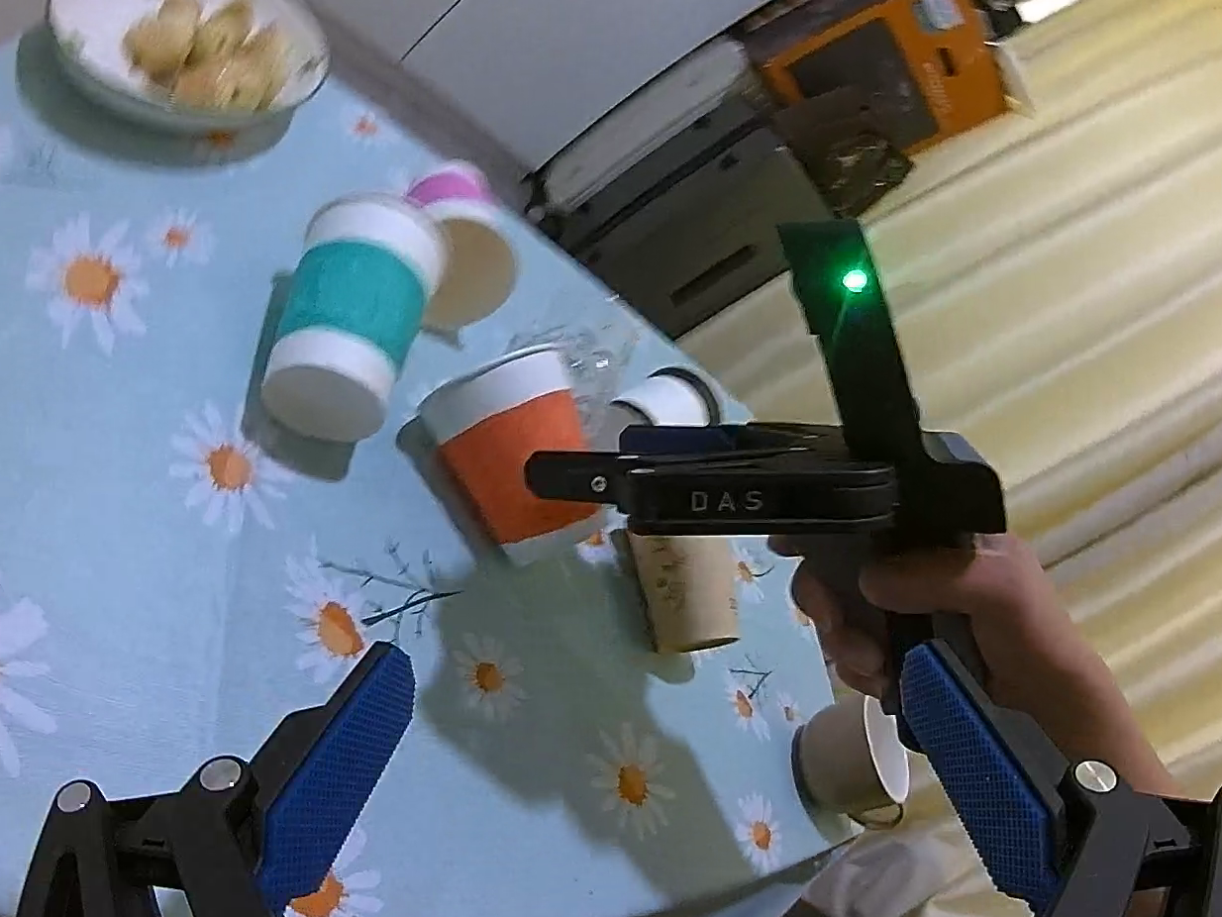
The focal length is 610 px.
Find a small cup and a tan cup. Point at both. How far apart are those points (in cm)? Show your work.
Small cup: at (512, 408), depth ≈ 26.8 cm
Tan cup: at (683, 573), depth ≈ 35.9 cm
Offset across the image ≈ 11.8 cm
Depth offset = 35.9 − 26.8 = 9.1 cm
Straight-line distance = √(offset across the image² + depth offset²) = √(11.8² + 9.1²) = 14.9 cm
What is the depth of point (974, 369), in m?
1.097
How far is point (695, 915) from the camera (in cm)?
49.9
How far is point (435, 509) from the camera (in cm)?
27.9
